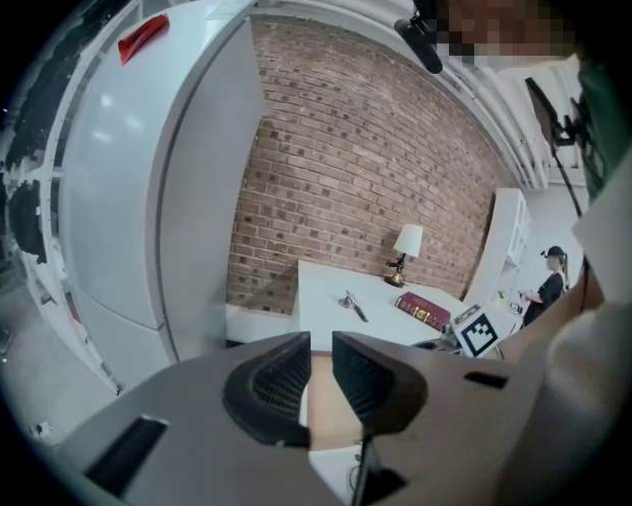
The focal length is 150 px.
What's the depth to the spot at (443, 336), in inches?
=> 8.6 inches.
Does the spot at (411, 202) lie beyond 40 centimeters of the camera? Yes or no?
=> Yes.
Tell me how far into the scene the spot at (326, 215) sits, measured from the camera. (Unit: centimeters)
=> 83.3 centimeters.
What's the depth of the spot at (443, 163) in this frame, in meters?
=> 0.836 meters.
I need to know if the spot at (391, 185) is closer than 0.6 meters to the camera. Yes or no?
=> No.
